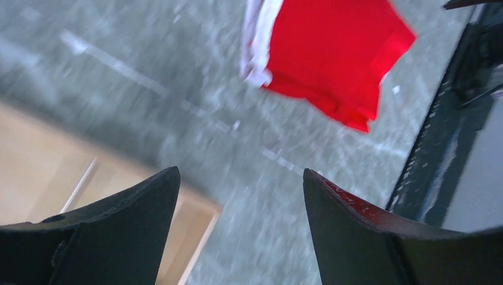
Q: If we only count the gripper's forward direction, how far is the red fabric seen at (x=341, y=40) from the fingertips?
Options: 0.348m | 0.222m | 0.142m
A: 0.222m
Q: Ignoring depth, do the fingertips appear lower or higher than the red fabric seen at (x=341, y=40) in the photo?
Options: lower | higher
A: lower
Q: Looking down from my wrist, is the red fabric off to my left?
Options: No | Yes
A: No
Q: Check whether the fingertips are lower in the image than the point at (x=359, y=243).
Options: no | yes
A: no
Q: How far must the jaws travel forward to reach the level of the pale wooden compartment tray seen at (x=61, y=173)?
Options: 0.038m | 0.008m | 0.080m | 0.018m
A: 0.038m
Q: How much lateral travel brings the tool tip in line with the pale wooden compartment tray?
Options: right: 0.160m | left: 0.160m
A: left: 0.160m
